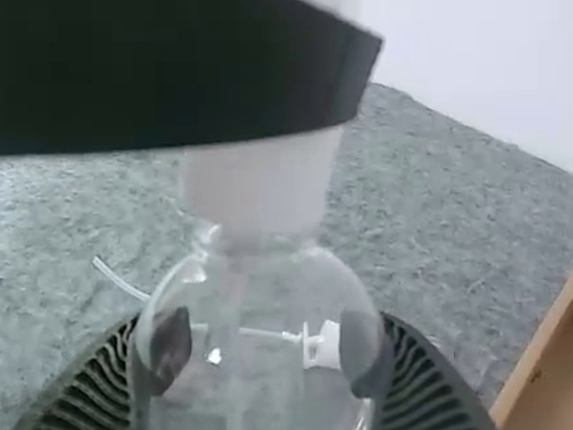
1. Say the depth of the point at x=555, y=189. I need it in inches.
16.0 in.
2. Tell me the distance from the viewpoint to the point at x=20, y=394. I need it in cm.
23.2 cm.
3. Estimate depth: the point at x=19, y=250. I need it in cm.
29.5 cm.
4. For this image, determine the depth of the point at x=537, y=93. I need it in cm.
42.8 cm.
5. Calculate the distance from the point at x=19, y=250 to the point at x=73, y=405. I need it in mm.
230 mm.
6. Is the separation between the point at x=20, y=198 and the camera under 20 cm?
Nope.
